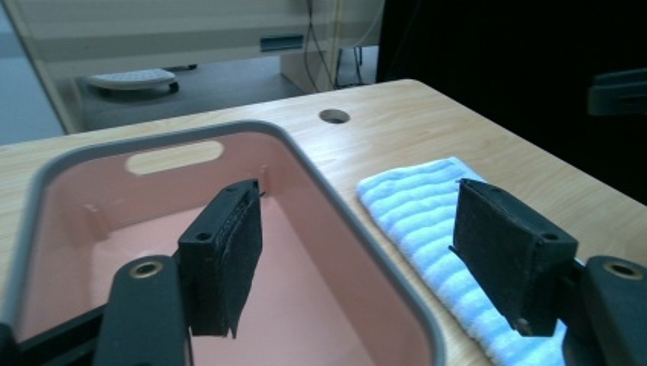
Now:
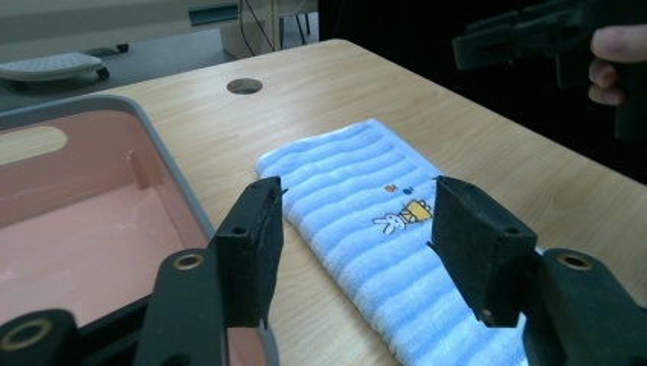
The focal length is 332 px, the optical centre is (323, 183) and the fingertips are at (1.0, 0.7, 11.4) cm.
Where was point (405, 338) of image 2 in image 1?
[502, 345]
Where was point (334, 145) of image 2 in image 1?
[423, 177]
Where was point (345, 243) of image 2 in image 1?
[443, 261]
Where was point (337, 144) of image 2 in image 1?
[425, 176]
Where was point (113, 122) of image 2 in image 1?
[260, 142]
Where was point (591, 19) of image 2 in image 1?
out of view
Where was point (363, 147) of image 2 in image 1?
[447, 180]
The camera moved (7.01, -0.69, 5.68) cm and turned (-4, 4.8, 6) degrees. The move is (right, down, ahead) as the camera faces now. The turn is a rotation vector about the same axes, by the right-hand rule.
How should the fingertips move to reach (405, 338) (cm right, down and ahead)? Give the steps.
In image 1: (502, 345)
Lens distortion: small
With the camera's turn undone = (502, 345) rotated by (4, -4.8, -6) degrees = (477, 295)
Shift in x = 477 - 405 = 72 px
Pixels from centre = 477 - 323 = 154 px
Depth = (focal length * move right - pixels from centre * move ahead) / shift = (332 * 7.01 - 154 * 5.68) / 72 = (2327.32 - 874.72) / 72 = 1452.6 / 72 = 20.2 cm
Right of the camera = (x - centre x) * depth / focal length = (405 - 323) * 20.2 / 332 = 5.0 cm
Down from the camera = (y - centre y) * depth / focal length = (338 - 183) * 20.2 / 332 = 9.4 cm
From the fingertips = (right, down, depth) - fingertips = (5.0, 9.4, 20.2) - (1.0, 0.7, 11.4) = (4.0, 8.7, 8.8) cm
Is that point where the fingertips would close? no
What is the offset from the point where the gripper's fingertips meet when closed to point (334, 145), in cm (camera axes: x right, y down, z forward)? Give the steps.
In image 1: (423, 177)
Lens distortion: small
With the camera's turn undone = (423, 177) rotated by (4, -4.8, -6) degrees = (391, 145)
Shift in x = 391 - 334 = 57 px
Pixels from centre = 391 - 323 = 68 px
Depth = (focal length * move right - pixels from centre * move ahead) / shift = (332 * 7.01 - 68 * 5.68) / 57 = (2327.32 - 386.24) / 57 = 1941.08 / 57 = 34.1 cm
Right of the camera = (x - centre x) * depth / focal length = (334 - 323) * 34.1 / 332 = 1.1 cm
Down from the camera = (y - centre y) * depth / focal length = (145 - 183) * 34.1 / 332 = -3.9 cm
From the fingertips = (right, down, depth) - fingertips = (1.1, -3.9, 34.1) - (1.0, 0.7, 11.4) = (0.1, -4.6, 22.7) cm
Is that point where the fingertips would close? no
